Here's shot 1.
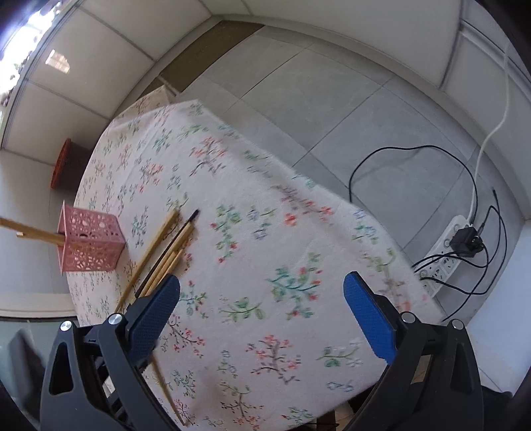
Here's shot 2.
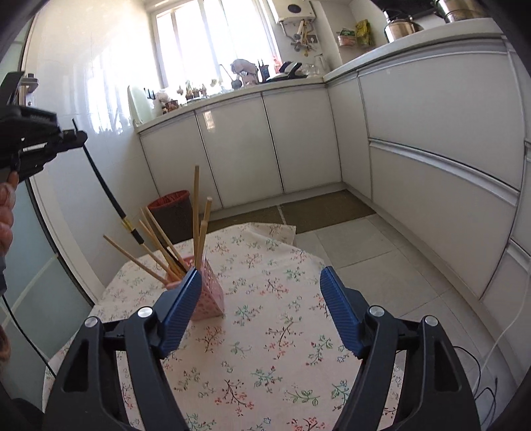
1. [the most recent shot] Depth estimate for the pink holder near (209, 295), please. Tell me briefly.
Looks like 31.8 cm.
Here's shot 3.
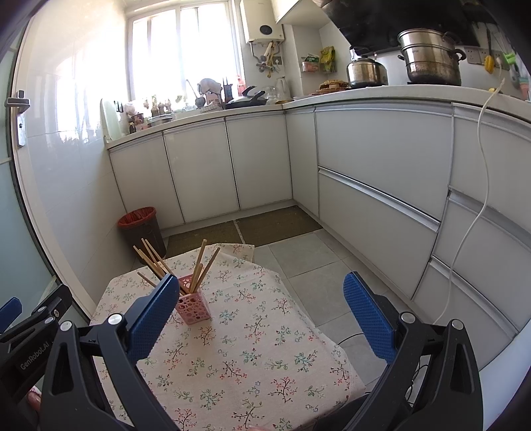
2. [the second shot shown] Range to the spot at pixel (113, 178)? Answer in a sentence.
I'd estimate 79.1 cm.
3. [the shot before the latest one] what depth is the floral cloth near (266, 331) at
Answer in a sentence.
It's 29.2 cm away.
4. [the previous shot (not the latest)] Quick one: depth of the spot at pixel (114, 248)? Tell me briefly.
Estimated at 72.2 cm.
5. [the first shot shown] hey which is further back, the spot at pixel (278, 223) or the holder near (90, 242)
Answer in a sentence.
The holder near (90, 242) is more distant.
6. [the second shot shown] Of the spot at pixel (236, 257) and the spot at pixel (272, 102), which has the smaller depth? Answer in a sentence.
The spot at pixel (236, 257) is closer to the camera.
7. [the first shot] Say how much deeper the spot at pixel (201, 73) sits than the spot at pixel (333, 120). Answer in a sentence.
My estimate is 23.2 cm.
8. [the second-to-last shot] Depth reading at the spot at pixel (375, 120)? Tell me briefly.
68.9 cm or so.
